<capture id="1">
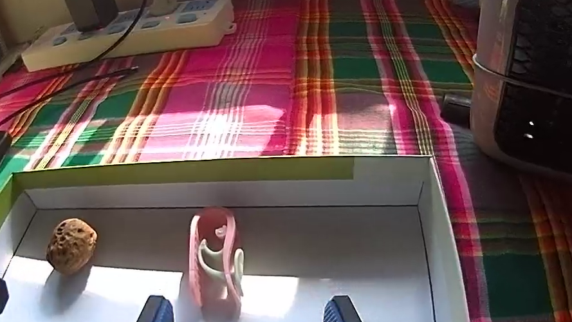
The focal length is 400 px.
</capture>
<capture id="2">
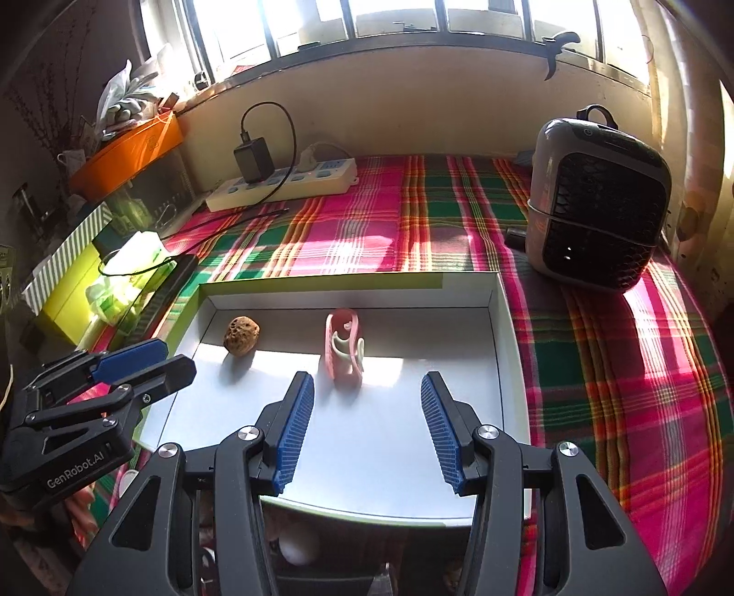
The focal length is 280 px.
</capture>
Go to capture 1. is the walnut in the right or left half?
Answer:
left
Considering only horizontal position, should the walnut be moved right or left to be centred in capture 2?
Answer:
right
